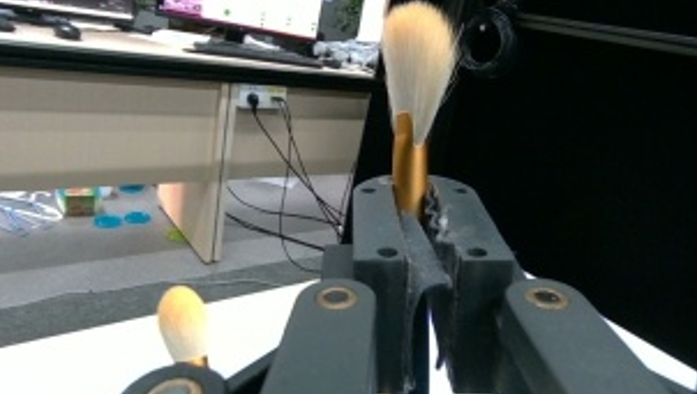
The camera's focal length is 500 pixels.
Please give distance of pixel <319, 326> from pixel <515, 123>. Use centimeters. It comes to 136.4 cm.
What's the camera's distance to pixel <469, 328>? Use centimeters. 8.2 cm or so.
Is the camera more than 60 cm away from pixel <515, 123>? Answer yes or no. yes
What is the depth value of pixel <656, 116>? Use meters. Estimated at 1.066 m.
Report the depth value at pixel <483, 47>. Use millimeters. That's 1341 mm.
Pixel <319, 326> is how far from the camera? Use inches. Close to 2.6 in.
